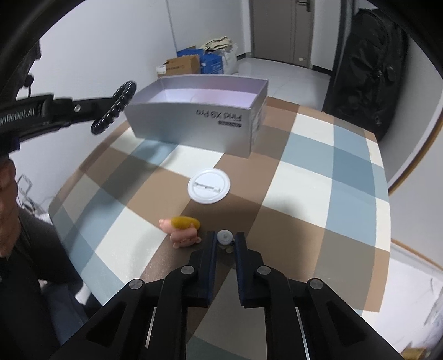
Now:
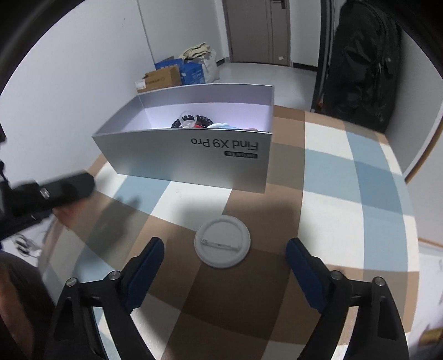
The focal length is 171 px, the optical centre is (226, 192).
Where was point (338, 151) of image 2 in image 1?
[321, 138]
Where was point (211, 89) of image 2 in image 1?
[219, 79]
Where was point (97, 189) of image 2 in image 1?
[118, 147]
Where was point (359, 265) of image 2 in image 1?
[321, 225]
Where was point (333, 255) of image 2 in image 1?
[297, 211]
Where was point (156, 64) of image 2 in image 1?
[177, 52]
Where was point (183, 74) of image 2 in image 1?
[203, 64]
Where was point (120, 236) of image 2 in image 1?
[131, 180]
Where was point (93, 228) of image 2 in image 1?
[109, 175]
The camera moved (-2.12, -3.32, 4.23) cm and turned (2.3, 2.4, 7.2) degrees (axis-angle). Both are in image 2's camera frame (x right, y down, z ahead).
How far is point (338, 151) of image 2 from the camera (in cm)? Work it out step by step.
In image 1: (321, 138)
Lens distortion: too large to triangulate
Depth by eye ≈ 16.6 cm
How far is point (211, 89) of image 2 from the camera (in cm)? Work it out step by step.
In image 1: (219, 79)
Lens distortion: too large to triangulate
Depth by eye ≈ 16.7 cm
